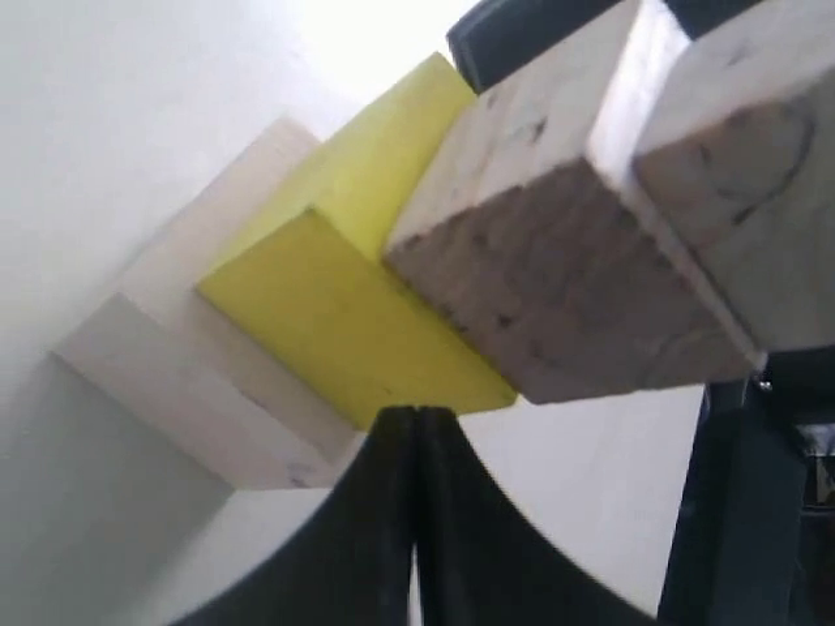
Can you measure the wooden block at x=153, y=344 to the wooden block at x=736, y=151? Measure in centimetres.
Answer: 14.1
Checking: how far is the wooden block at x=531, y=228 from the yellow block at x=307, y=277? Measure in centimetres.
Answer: 5.4
